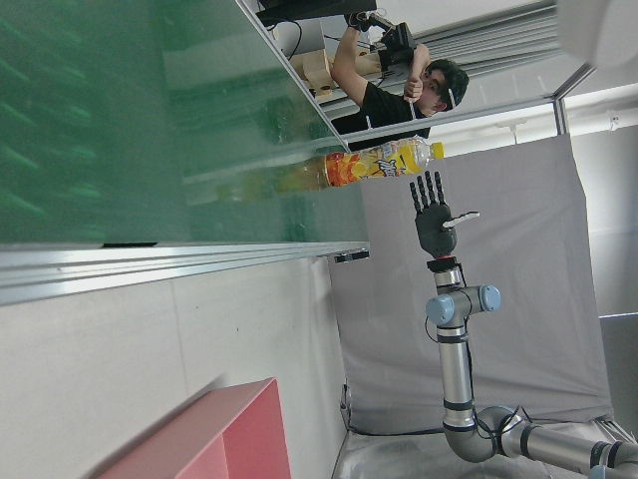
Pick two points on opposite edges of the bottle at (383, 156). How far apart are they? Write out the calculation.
Actual size ~ 6.1 cm
Edge pixels: (381, 145), (387, 176)
Apparent size = sqrt((387 - 381)**2 + (176 - 145)**2) = 32 px
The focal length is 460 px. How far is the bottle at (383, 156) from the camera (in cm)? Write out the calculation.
Depth = focal length * actual size / apparent size = 460 * 6.1 / 32 = 87.7 cm
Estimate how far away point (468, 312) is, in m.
1.26
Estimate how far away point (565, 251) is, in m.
1.62
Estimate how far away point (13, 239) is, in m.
0.16
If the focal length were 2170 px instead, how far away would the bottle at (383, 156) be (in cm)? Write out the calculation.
Depth = focal length * actual size / apparent size = 2170 * 6.1 / 32 = 413.7 cm
